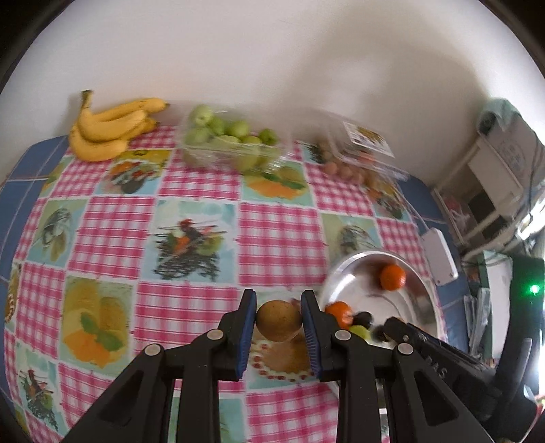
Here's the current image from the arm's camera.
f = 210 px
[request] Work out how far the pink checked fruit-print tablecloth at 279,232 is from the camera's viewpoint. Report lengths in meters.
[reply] 0.291 metres
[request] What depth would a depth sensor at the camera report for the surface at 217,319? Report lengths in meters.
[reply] 0.214 metres
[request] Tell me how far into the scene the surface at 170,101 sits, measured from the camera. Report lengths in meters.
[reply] 0.312 metres
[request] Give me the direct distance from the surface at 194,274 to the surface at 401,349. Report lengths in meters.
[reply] 0.223 metres
